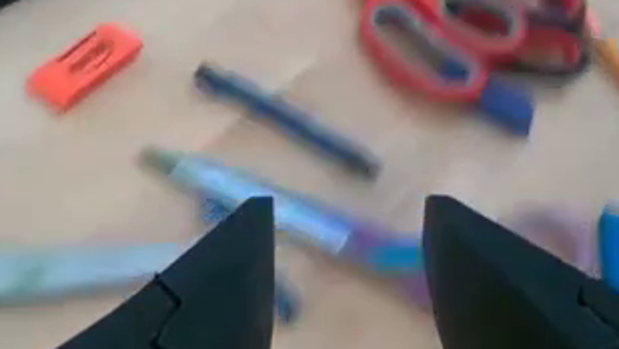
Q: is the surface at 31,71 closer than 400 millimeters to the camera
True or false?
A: true
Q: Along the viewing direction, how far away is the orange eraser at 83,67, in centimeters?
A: 26.5
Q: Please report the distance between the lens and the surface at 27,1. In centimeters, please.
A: 28.6
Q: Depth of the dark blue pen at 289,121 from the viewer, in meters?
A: 0.275
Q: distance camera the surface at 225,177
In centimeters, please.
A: 25.4
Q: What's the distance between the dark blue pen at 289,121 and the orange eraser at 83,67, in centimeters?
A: 8.9
